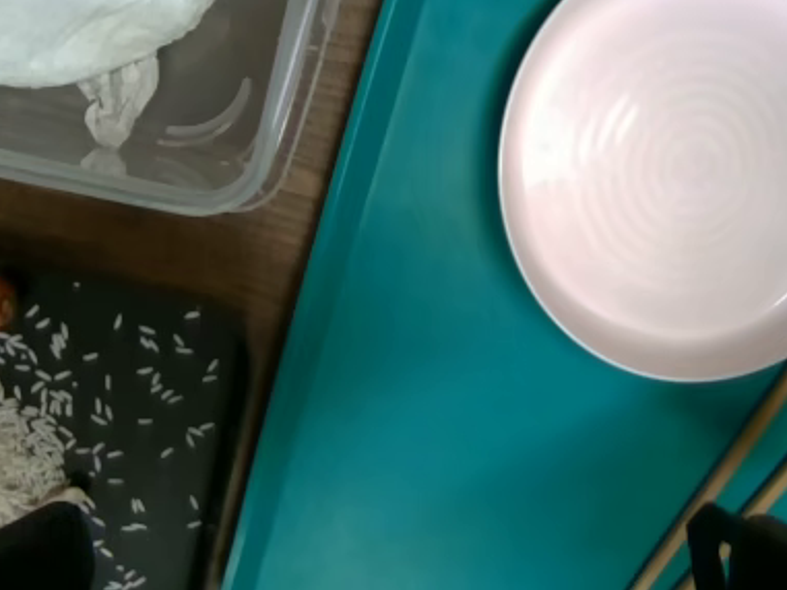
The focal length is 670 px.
You point straight at the white bowl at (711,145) after moving 13.0 centimeters to the right and 0.6 centimeters up.
Moving straight along its axis, the tool tip reaches the level of the white bowl after 22.2 centimeters.
